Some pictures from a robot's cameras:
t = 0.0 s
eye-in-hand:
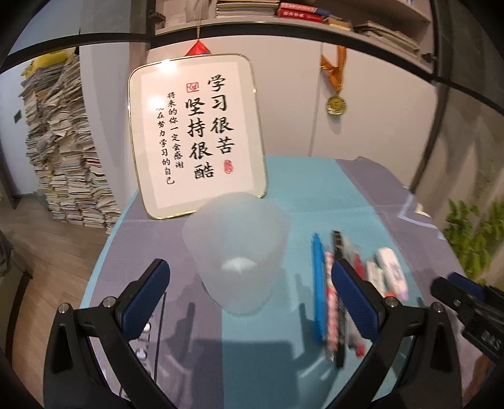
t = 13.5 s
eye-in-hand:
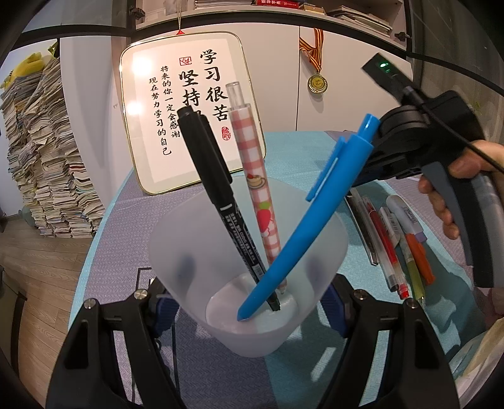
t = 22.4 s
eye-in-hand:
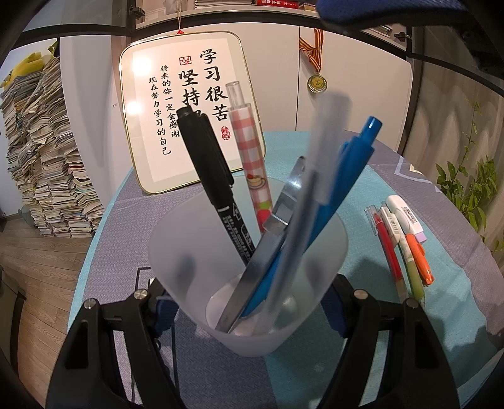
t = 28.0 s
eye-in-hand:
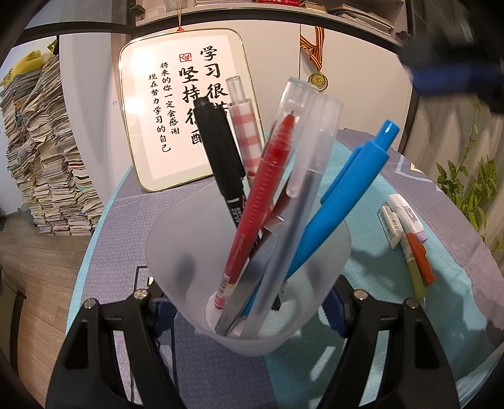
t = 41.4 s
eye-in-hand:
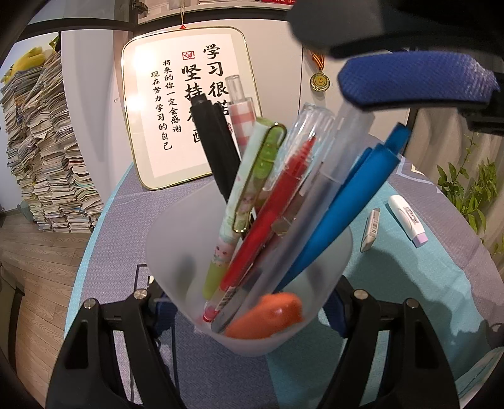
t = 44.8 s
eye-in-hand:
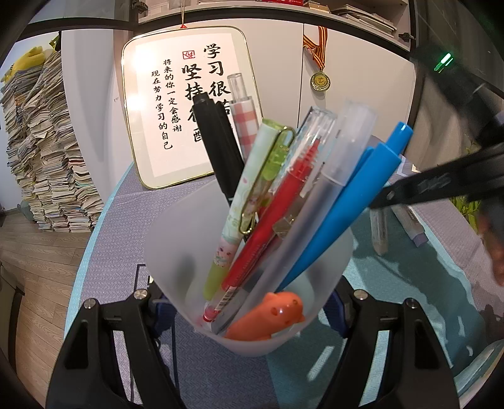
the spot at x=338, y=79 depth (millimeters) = 485
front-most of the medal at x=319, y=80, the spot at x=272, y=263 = spot at x=272, y=263
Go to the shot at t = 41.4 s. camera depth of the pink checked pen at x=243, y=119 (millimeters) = 72
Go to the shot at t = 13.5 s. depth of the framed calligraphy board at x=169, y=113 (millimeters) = 222
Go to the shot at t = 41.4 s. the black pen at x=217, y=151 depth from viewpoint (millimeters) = 76
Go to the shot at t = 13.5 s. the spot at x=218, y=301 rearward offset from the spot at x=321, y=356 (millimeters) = 37
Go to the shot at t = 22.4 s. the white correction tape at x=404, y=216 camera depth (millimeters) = 180
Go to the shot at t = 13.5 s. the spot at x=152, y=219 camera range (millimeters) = 205
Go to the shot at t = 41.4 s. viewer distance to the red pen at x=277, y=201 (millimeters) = 62
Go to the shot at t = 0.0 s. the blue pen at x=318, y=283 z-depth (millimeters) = 188
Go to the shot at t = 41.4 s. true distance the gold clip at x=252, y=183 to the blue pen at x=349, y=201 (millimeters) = 33
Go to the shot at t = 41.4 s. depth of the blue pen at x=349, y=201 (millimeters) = 55
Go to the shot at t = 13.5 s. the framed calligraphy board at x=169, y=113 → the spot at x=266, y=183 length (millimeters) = 211
